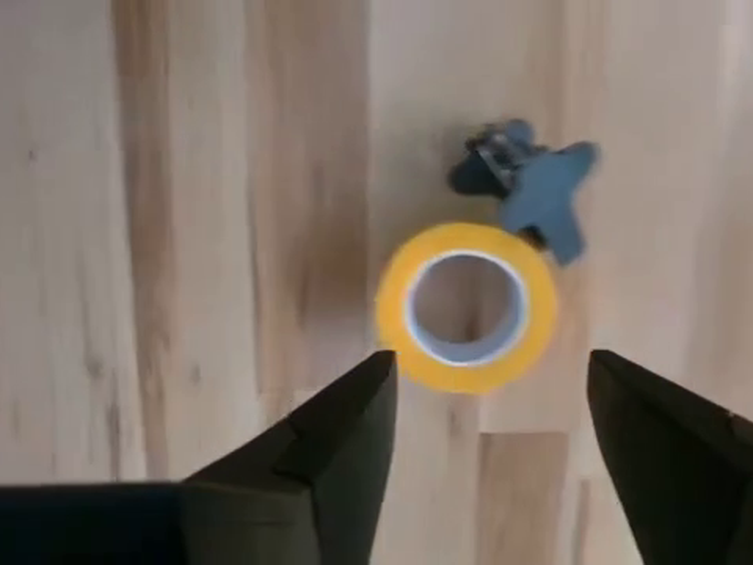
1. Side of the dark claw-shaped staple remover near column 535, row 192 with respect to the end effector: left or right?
Right
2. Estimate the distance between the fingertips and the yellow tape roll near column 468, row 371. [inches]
About 3in
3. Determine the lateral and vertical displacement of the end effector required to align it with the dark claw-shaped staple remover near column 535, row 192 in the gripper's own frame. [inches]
1in to the right, 1in up
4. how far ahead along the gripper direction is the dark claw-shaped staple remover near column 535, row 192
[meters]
About 0.06m
